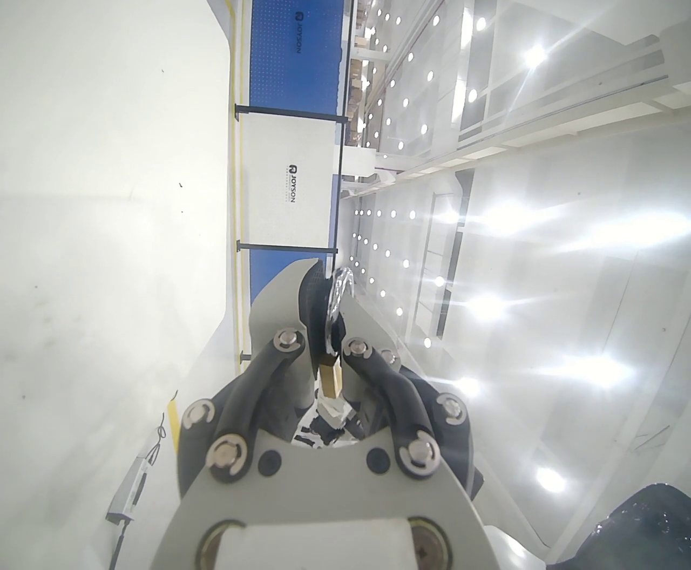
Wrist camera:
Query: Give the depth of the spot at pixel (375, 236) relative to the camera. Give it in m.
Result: 7.65 metres
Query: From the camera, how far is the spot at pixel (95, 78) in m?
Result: 0.19 metres
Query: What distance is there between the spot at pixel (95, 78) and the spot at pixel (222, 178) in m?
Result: 0.36 metres
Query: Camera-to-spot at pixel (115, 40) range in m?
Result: 0.20 metres
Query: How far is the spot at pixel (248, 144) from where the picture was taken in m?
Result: 2.90 metres
